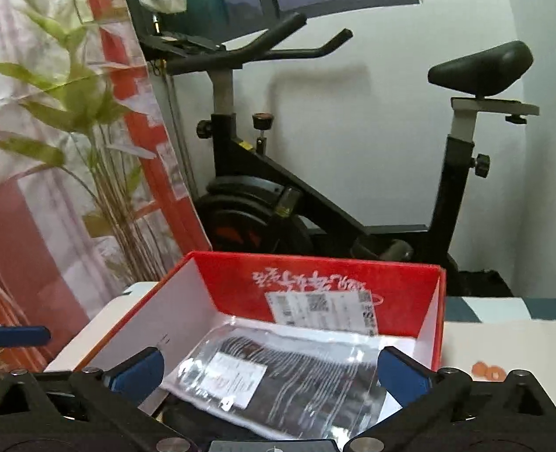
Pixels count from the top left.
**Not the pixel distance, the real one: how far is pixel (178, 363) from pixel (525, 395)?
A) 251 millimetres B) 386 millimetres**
B

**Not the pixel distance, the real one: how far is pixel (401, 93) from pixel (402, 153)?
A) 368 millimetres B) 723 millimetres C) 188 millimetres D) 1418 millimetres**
C

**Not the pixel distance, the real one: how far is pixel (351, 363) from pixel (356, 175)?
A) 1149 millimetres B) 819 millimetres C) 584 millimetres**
B

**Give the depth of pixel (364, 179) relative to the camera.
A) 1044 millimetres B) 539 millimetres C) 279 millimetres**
A

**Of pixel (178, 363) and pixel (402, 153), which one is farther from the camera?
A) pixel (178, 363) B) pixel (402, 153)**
B

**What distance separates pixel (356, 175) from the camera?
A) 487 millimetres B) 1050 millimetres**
B

